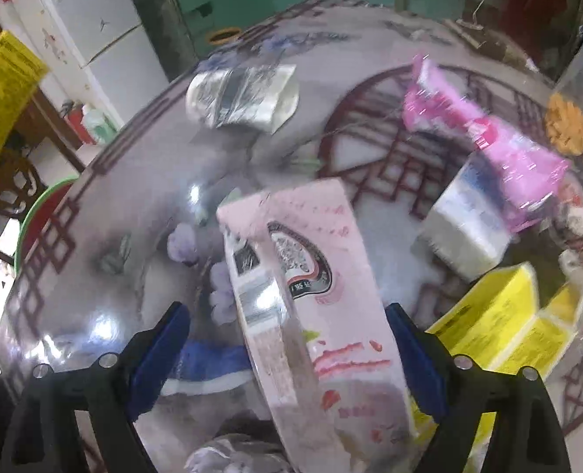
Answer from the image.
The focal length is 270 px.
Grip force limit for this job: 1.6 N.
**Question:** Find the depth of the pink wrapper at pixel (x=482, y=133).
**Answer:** 0.111m

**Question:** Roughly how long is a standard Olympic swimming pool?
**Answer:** 50 metres

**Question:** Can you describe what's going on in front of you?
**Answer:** My two dark gripper fingers are on either side of a pale pink packet above a dark, shiny tabletop with a patterned border. Other colourful items are scattered around it, including something bright pink and something yellow on the right. The edges of the view look blurry and distorted.

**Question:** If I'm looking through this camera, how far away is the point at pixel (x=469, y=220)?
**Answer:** 0.127m

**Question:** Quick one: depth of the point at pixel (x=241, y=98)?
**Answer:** 0.204m

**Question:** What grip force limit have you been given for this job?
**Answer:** My grip force limit for this job is 1.6 N.

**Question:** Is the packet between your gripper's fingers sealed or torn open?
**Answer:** It looks sealed, with no tear that I can see.

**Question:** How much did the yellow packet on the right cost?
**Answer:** I can't tell its price from a photo.

